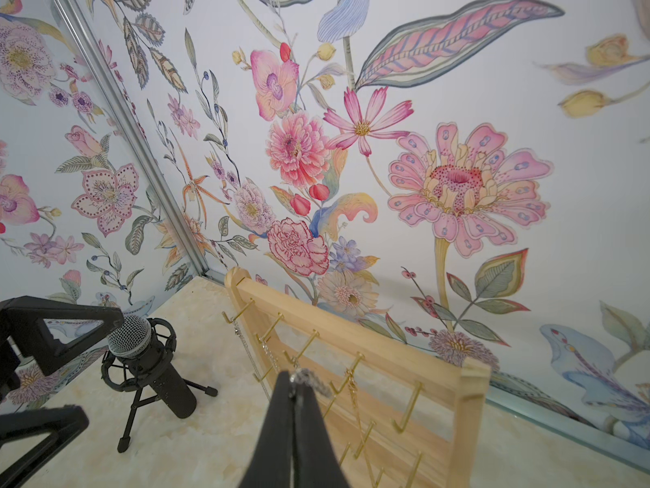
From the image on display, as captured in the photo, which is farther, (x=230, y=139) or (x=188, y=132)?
(x=188, y=132)

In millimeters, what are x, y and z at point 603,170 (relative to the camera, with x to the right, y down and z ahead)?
(224, -56, 249)

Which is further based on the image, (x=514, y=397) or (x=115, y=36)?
(x=115, y=36)

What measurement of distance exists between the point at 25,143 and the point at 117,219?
0.733 feet

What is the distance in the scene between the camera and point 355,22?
0.906ft

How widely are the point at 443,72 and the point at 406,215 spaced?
0.15 m

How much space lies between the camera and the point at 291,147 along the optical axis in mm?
401

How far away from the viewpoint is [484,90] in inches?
10.03

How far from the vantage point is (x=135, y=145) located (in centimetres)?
63.5

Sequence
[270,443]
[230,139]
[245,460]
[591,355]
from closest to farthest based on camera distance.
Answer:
1. [270,443]
2. [591,355]
3. [245,460]
4. [230,139]

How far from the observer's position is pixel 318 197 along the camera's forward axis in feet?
1.39

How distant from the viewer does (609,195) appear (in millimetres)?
257

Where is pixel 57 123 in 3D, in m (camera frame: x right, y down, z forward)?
(-0.585, -0.245, 0.518)

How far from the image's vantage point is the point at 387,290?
451 millimetres

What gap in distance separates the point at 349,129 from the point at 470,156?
133mm

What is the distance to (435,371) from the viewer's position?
0.17 meters

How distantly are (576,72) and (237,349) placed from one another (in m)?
0.60

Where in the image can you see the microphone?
[151, 371]
